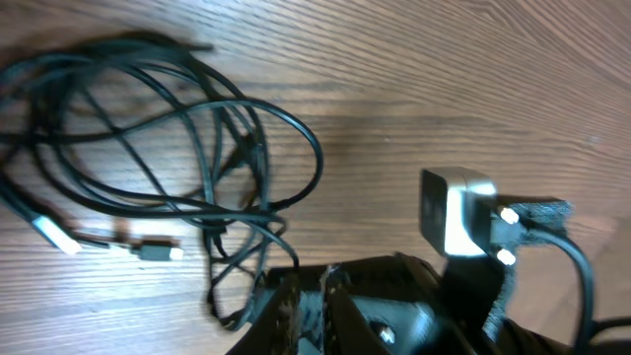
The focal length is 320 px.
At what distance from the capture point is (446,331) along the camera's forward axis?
14.8 cm

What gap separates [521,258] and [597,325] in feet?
1.36

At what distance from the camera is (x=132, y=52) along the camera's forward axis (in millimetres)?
171

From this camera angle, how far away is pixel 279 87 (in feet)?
0.71

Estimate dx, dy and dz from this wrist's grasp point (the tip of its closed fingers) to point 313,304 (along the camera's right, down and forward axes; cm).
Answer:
(-0.1, 2.8, 6.2)

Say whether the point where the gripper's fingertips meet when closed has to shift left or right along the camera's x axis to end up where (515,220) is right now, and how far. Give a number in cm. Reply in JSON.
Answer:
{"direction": "right", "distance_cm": 8.9}

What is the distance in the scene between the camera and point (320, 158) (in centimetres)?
24.8

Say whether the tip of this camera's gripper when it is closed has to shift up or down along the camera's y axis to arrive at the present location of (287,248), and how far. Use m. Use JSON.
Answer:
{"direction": "down", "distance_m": 0.026}

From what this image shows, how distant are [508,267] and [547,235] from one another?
2.2cm

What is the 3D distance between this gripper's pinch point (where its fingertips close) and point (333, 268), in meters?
0.08

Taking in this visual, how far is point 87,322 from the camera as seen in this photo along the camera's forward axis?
0.24m

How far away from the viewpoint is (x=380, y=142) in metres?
0.28

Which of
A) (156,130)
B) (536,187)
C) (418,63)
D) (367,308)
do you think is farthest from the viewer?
(536,187)

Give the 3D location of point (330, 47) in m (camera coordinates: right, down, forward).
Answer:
(0.010, -0.088, 0.217)

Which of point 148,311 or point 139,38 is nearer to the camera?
point 139,38

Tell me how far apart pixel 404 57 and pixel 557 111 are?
24.6 cm

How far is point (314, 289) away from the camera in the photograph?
15.6 centimetres

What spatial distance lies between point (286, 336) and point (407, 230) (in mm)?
306

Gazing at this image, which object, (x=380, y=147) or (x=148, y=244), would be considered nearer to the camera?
(x=148, y=244)

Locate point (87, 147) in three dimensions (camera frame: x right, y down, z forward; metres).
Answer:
(-0.132, -0.018, 0.183)

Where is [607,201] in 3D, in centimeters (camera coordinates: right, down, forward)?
(52.6, 4.2, 57.3)

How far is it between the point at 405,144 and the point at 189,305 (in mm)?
235

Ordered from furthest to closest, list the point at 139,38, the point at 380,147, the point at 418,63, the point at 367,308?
1. the point at 380,147
2. the point at 418,63
3. the point at 139,38
4. the point at 367,308

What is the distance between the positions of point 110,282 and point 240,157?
5.19 inches

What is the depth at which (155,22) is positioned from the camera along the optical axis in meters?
0.17

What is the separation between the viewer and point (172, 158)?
0.21 meters

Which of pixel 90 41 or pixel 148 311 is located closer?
pixel 90 41
